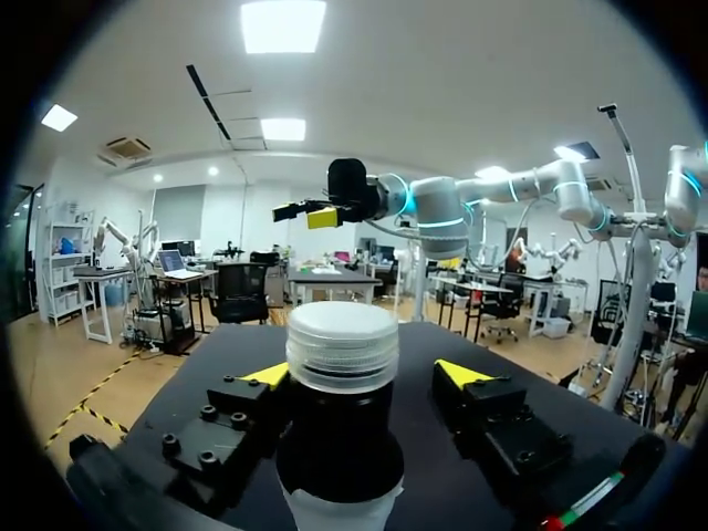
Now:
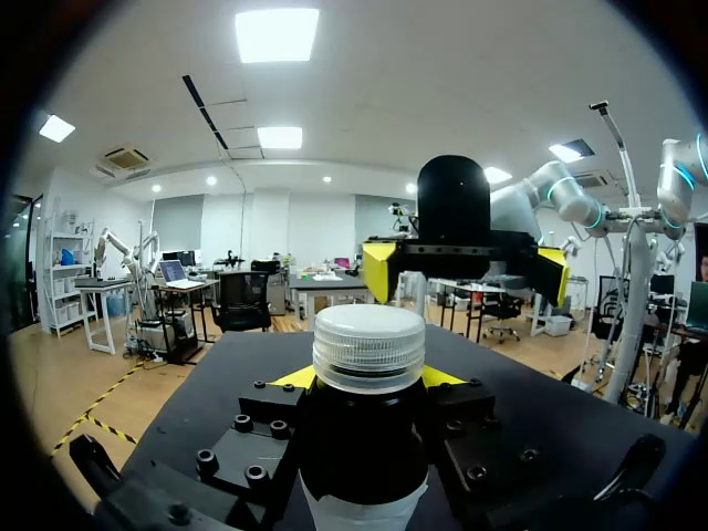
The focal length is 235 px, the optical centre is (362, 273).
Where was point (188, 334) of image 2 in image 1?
[185, 325]
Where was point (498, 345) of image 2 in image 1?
[496, 345]
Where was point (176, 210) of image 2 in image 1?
[177, 200]
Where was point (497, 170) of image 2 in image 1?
[499, 169]
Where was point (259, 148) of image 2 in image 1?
[262, 139]
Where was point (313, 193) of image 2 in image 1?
[315, 185]
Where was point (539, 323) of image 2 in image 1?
[537, 324]
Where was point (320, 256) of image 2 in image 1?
[320, 249]
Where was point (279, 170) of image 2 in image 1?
[281, 162]
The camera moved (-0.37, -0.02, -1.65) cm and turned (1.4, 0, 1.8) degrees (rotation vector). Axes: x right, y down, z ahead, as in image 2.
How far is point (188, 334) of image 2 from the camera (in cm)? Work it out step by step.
In image 1: (185, 325)
Lens distortion: too large to triangulate
Depth ≈ 176.4 cm
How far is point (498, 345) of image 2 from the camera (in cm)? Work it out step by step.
In image 1: (496, 345)
Lens distortion: too large to triangulate
Depth ≈ 250.2 cm
